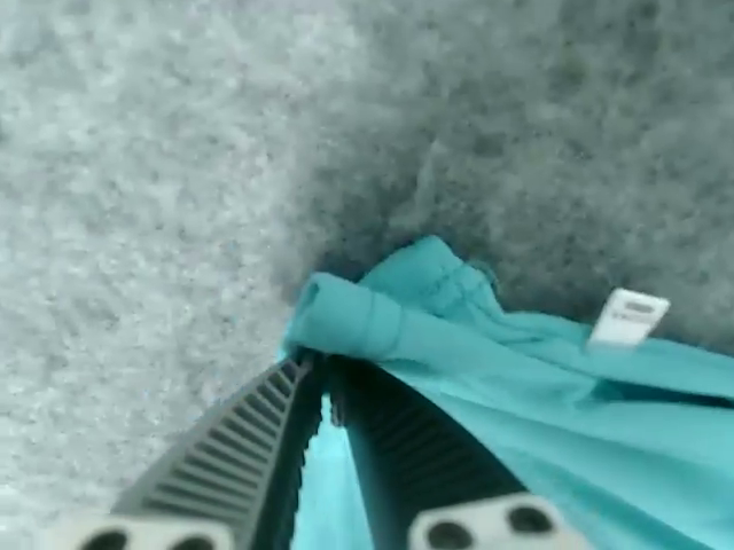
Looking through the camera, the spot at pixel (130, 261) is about 115 millimeters away.
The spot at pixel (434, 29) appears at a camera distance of 92 millimeters.
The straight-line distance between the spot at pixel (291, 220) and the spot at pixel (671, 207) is 82 millimeters.
